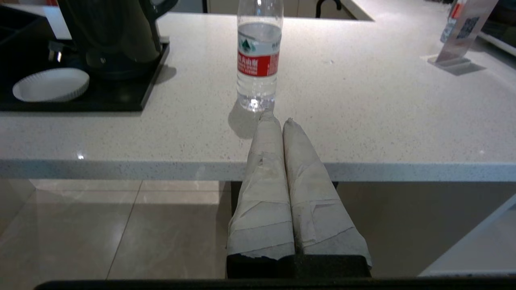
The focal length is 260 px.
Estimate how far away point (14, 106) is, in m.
0.370
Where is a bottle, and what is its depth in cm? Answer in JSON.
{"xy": [260, 12], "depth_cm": 31.0}
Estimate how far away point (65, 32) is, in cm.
58.9
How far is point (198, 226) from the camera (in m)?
1.201
